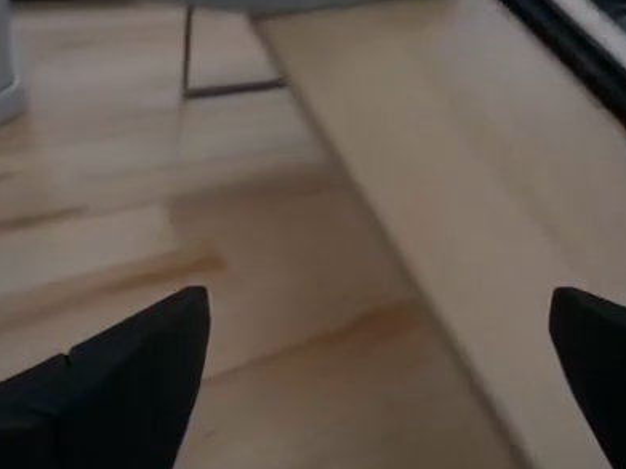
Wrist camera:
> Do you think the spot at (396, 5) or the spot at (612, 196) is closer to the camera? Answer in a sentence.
Checking the spot at (396, 5) against the spot at (612, 196), the one with less depth is the spot at (612, 196).
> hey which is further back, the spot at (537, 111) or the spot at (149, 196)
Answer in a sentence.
Given the spot at (537, 111) and the spot at (149, 196), the farther one from the lens is the spot at (149, 196).
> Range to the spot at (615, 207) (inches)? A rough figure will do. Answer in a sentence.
The distance from the camera to the spot at (615, 207) comes out to 11 in.
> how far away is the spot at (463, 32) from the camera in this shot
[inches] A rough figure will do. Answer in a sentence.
The depth of the spot at (463, 32) is 14 in.
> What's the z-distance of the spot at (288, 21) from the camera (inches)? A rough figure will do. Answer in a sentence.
In this image, the depth of the spot at (288, 21) is roughly 12 in.
